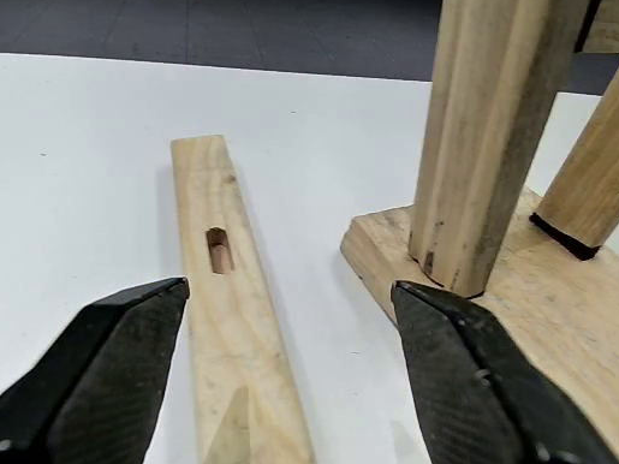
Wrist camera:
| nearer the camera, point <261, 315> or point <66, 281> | point <261, 315> |
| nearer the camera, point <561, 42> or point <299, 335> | point <561, 42> |
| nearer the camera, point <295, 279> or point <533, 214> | point <295, 279> |
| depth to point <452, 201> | 161 mm |
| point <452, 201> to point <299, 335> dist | 91 mm |
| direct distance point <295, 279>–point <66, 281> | 114 mm |
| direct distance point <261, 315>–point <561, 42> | 141 mm |
